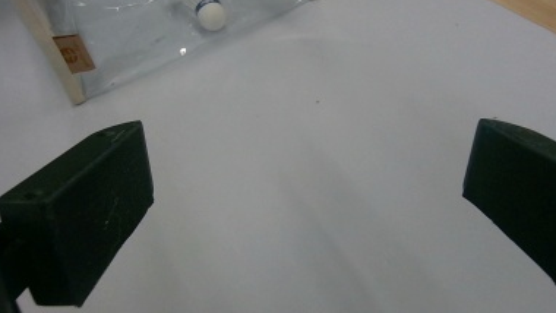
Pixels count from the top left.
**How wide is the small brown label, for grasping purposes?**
1.8 centimeters

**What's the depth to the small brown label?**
23.5 centimeters

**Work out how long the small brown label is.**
2.9 centimeters

